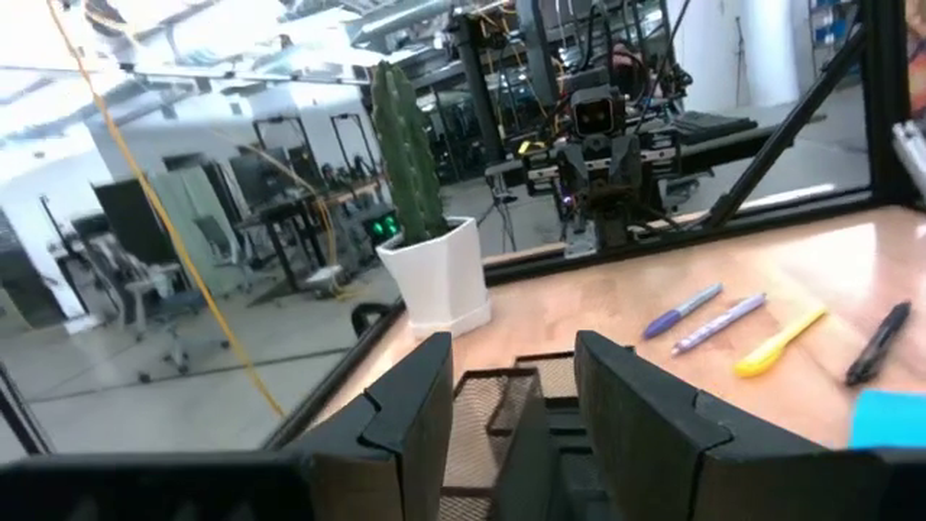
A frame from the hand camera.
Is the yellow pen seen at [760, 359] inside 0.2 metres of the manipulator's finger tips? no
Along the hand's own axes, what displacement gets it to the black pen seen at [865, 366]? right by 0.290 metres / down by 0.136 metres / forward by 0.207 metres
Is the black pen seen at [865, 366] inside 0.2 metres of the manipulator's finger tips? no
